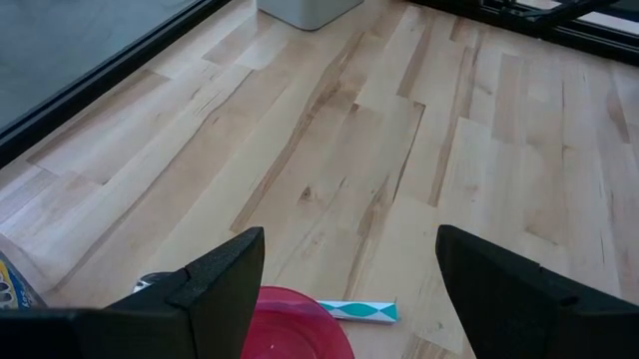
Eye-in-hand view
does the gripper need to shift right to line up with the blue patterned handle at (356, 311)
Yes
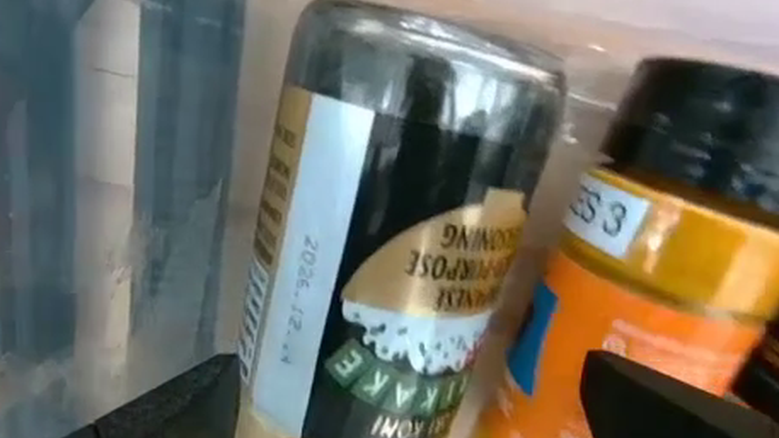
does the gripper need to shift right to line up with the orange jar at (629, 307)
Yes
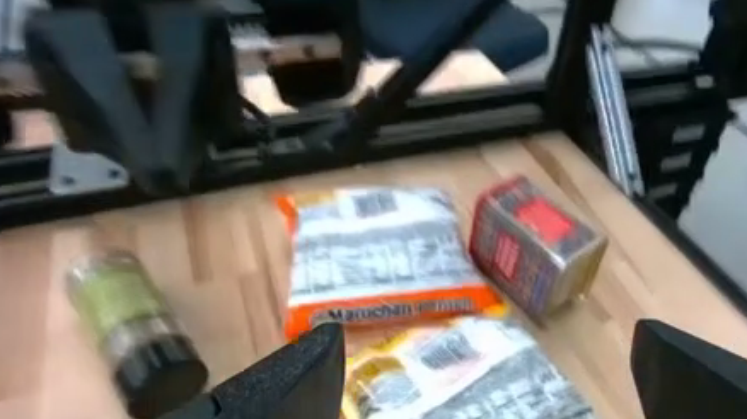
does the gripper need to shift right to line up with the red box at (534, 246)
Yes
